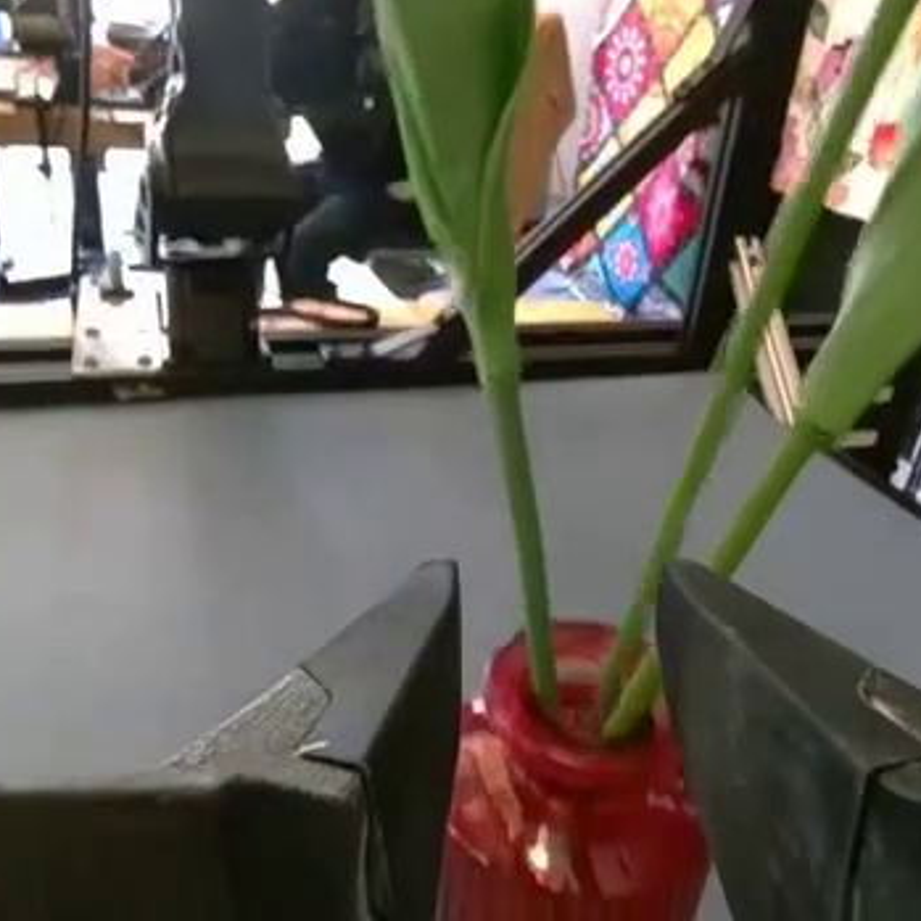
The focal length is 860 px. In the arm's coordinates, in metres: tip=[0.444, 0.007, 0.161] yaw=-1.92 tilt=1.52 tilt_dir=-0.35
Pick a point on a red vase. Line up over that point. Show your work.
Red vase: at (573, 829)
Going straight down, the gripper lands at: (526, 849)
Error right in the picture ≈ 0.007 m
Error up in the picture ≈ 0.001 m
Picture right, in the arm's axes = (cos(yaw), sin(yaw)) = (cos(-1.92), sin(-1.92)) = (-0.342, -0.940)
Picture up, in the arm's axes = (-sin(yaw), cos(yaw)) = (0.940, -0.342)
Move = error right * picture right + error up * picture up = 0.007 * (-0.342, -0.940) + 0.001 * (0.940, -0.342) = (-0.001, -0.007) m
New position = tip + move = (0.444, 0.007) + (-0.001, -0.007) = (0.443, 0.000) m
Distance to move = sqrt((-0.001)^2 + (-0.007)^2) = 0.007 m
Lined up before moving (within 0.02 m)? 0.007 < 0.02, so yes
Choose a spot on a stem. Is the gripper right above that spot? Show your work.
Stem: at (803, 442)
Going straight down, the gripper lands at: (526, 849)
Error right in the picture ≈ 0.029 m
Error up in the picture ≈ 0.007 m
Picture right, in the arm's axes = (cos(yaw), sin(yaw)) = (cos(-1.92), sin(-1.92)) = (-0.342, -0.940)
Picture up, in the arm's axes = (-sin(yaw), cos(yaw)) = (0.940, -0.342)
Move = error right * picture right + error up * picture up = 0.029 * (-0.342, -0.940) + 0.007 * (0.940, -0.342) = (-0.003, -0.030) m
New position = tip + move = (0.444, 0.007) + (-0.003, -0.030) = (0.441, -0.023) m
Distance to move = sqrt((-0.003)^2 + (-0.030)^2) = 0.030 m
Lined up (within 0.02 m)? 0.030 >= 0.02, so no
